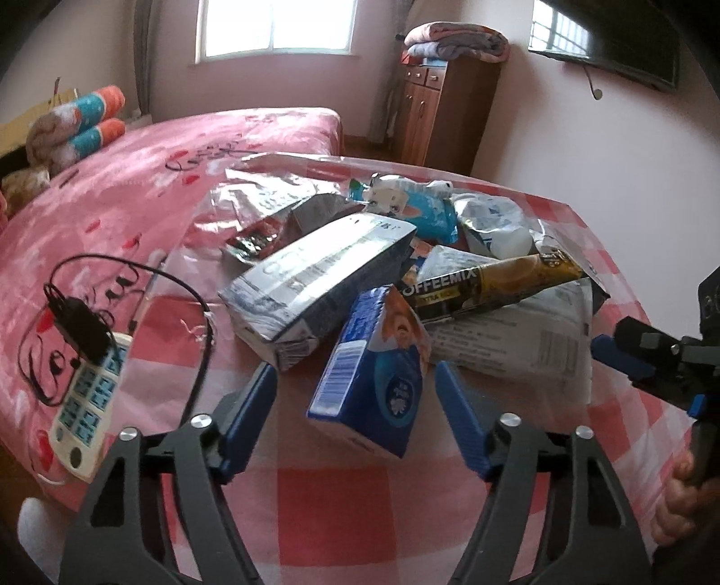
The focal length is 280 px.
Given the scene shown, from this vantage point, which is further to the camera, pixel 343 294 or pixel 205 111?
pixel 205 111

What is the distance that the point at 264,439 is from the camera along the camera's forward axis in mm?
125

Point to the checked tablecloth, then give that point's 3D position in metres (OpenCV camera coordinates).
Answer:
[314,504], at (-0.020, 0.103, 0.105)

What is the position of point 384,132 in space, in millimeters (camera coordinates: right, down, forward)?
(249, -1415, 2119)

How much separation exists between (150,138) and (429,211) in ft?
4.538

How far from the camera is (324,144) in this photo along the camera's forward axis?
77.3 cm

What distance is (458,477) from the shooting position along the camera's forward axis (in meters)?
0.120

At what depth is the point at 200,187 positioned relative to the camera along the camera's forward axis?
1.594 feet

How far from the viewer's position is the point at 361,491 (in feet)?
0.370

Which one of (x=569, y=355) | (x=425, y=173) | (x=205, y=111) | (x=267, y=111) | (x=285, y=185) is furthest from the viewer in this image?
(x=205, y=111)

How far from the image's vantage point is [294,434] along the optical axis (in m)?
0.129

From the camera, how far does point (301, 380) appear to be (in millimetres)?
151

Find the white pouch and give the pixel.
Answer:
[517, 342]

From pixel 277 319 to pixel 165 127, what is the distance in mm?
1630

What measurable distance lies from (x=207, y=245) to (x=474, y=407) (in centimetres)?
23.0

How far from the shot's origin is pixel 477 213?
241 mm

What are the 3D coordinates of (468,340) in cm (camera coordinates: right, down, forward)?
(6.9, 2.9, 15.7)

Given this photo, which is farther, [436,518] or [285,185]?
[285,185]

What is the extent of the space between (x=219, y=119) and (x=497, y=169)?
1405mm
